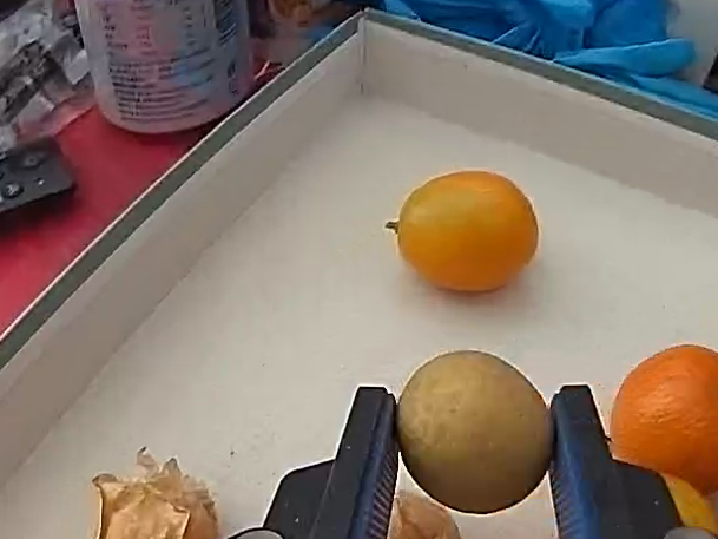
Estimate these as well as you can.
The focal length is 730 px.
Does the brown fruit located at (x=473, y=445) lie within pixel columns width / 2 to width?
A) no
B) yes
B
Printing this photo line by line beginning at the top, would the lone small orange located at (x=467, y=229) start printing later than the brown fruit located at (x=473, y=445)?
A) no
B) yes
A
